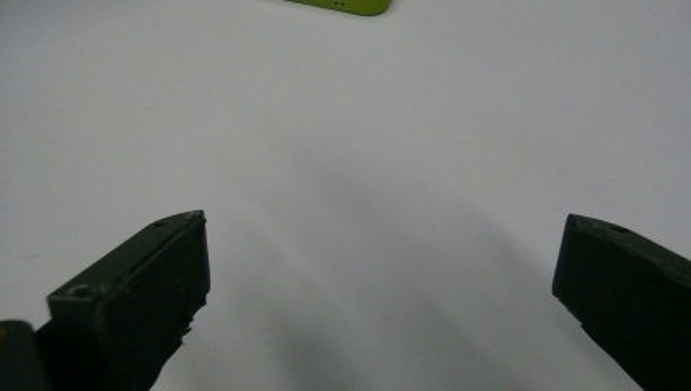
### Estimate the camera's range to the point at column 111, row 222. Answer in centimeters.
13.9

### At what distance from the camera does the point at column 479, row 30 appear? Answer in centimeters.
22.2

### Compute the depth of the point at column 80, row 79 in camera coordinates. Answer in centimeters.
18.2

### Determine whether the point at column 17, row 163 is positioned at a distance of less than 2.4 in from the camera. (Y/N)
N

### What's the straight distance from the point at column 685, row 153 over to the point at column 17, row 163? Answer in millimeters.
307

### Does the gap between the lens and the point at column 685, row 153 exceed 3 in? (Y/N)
Y

